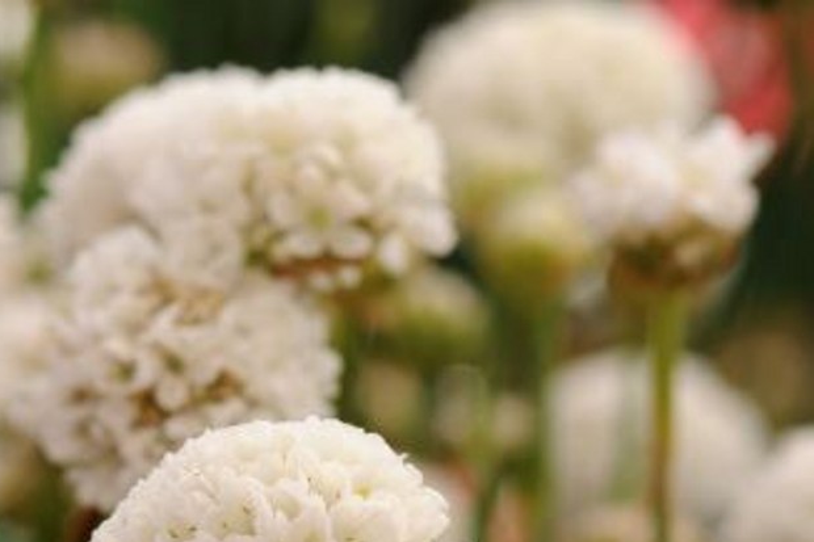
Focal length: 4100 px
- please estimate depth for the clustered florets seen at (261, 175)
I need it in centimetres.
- approximately 37.5 cm
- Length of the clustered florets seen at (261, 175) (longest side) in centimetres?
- approximately 3.6 cm
